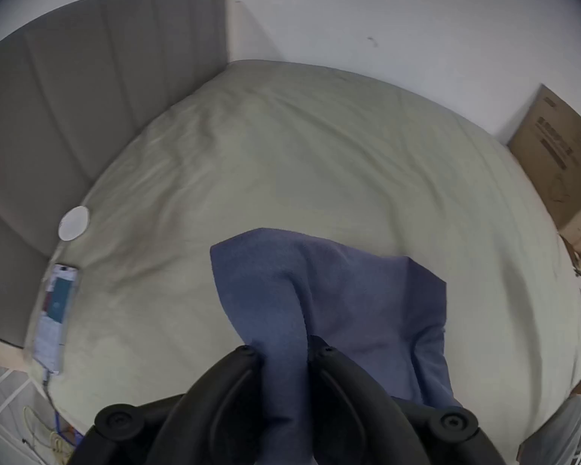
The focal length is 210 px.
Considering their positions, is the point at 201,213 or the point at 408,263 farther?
the point at 201,213

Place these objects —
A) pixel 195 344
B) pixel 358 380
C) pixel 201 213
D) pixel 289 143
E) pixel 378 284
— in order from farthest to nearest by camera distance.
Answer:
pixel 289 143 → pixel 201 213 → pixel 378 284 → pixel 195 344 → pixel 358 380

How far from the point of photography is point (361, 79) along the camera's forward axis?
69.3 cm

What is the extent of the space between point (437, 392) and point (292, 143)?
16.16 inches

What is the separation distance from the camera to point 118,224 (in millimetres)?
241

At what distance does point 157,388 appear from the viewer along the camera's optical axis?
14.5 centimetres

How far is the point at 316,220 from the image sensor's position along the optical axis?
0.267 metres

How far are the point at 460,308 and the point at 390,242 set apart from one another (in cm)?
13.8

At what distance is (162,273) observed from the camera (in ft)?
0.695

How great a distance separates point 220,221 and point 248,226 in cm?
3.7

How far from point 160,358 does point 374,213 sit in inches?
12.35

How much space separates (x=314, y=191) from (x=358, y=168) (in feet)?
0.334

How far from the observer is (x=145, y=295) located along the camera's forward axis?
0.195 meters

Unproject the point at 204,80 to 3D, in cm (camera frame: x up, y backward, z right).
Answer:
(51.5, -56.6, -28.5)

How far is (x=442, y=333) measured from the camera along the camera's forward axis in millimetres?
190

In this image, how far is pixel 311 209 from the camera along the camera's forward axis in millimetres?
277

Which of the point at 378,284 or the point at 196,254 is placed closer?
the point at 378,284

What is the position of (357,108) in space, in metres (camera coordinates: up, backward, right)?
(0.327, -0.486, 0.173)

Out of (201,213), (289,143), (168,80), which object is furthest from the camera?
(168,80)

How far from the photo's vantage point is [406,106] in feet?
1.898

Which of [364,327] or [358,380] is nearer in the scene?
[358,380]

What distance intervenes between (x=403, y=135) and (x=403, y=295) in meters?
0.404

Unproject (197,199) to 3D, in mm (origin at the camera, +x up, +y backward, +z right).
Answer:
(46, -272, -126)
